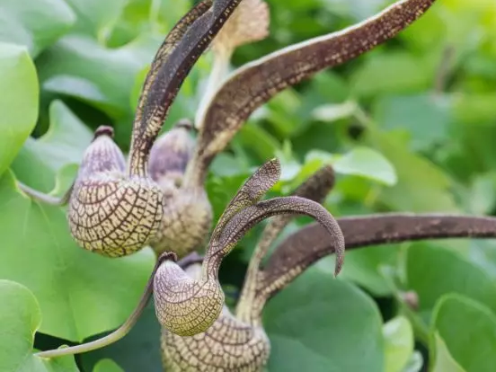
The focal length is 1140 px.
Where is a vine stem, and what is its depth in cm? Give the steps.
Position in the image: (122, 328)
Edge pixels: (38, 357), (176, 260)
Size in pixels = √((176 - 38)² + (357 - 260)²) = 169 px
Physical size ≈ 6.2 cm
Distance = focal length · physical size / size in pixels = 1140 · 6.2 / 169 = 41.8 cm
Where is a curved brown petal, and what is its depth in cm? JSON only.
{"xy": [385, 233], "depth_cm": 46.1}
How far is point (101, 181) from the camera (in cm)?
41.9
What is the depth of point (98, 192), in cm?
41.7
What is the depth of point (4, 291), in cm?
40.8
